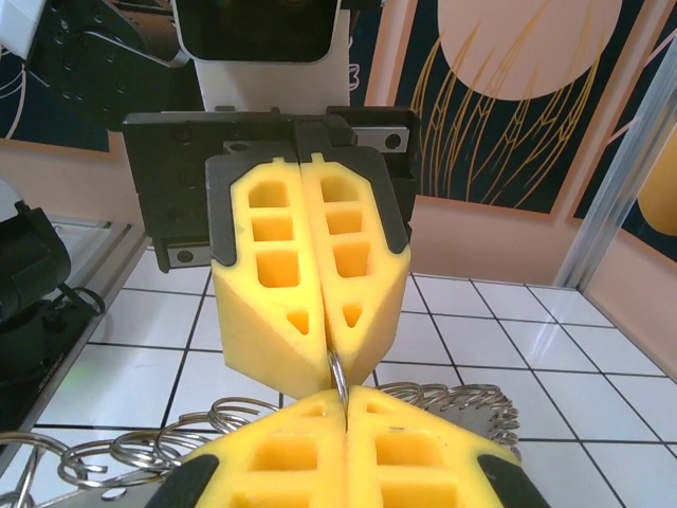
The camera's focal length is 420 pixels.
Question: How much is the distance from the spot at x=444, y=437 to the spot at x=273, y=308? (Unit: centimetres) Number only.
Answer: 4

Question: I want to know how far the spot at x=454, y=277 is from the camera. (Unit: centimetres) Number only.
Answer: 71

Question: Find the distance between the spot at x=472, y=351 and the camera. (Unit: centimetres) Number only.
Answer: 52

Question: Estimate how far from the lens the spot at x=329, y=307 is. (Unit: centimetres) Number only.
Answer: 10

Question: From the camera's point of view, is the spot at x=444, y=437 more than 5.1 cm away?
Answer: yes

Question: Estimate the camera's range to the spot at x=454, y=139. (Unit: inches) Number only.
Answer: 25

